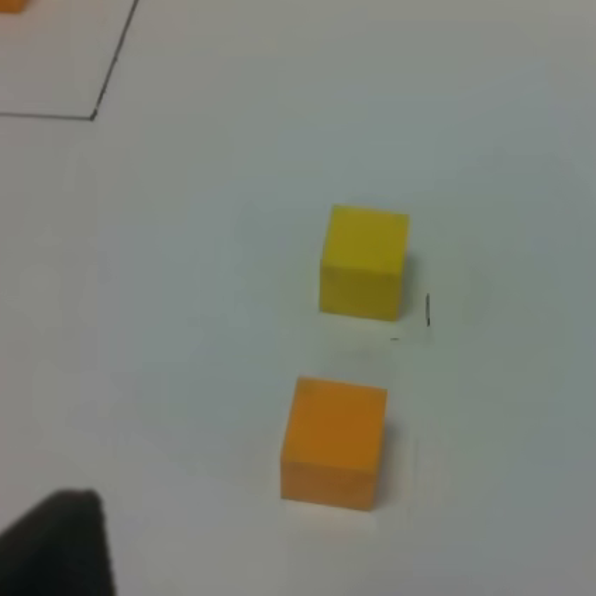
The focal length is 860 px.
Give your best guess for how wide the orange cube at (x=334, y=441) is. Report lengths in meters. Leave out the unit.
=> 0.042
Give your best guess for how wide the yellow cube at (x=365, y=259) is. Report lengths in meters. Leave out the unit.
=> 0.041
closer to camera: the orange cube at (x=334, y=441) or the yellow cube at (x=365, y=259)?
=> orange cube
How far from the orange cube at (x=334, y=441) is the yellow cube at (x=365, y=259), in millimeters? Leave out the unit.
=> 102
